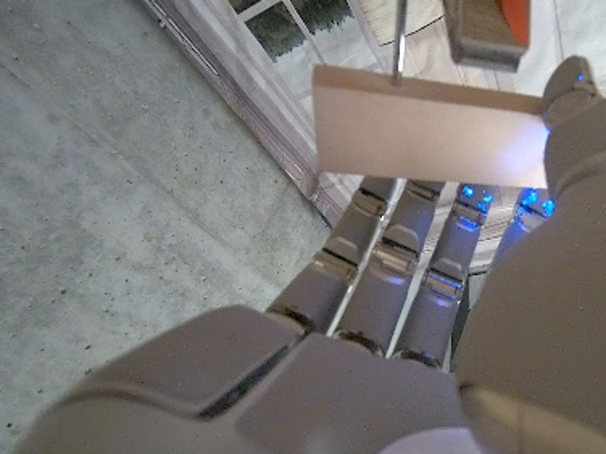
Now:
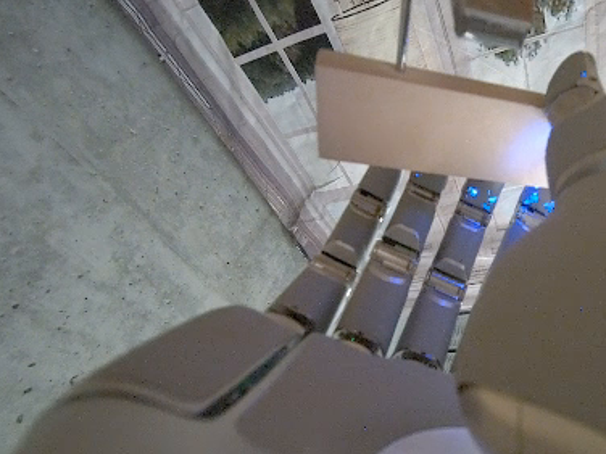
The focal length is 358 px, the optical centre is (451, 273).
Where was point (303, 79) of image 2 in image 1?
[312, 30]
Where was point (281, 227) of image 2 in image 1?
[300, 197]
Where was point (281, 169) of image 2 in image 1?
[296, 134]
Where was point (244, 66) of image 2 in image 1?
[248, 23]
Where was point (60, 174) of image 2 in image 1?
[82, 156]
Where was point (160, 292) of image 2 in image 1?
[194, 269]
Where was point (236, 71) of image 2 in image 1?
[240, 29]
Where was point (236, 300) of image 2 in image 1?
[266, 273]
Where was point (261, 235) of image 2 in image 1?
[283, 207]
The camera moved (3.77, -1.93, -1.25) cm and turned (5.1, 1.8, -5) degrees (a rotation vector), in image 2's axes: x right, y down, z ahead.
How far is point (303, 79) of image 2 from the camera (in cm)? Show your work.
Match in image 1: (312, 30)
Lens distortion: small, but non-square pixels can throw off triangulation
Estimated depth ≈ 56.9 cm
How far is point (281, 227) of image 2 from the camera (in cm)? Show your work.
Match in image 1: (300, 197)
Lens distortion: small, but non-square pixels can throw off triangulation
Estimated depth ≈ 86.4 cm
